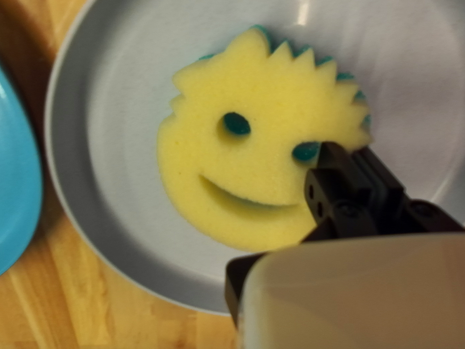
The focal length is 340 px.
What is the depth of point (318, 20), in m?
0.168
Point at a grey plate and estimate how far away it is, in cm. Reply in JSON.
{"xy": [427, 50], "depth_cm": 17.7}
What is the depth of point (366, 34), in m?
0.172
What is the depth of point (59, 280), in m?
0.263
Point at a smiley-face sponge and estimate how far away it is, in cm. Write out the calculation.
Pixel: (263, 104)
Opposite edges: (194, 226), (311, 48)
Apparent size = √((311 − 194)² + (226 − 48)²) = 213 px
Real size ≈ 9.9 cm
Depth = focal length × real size / apparent size = 340 × 9.9 / 213 = 15.8 cm
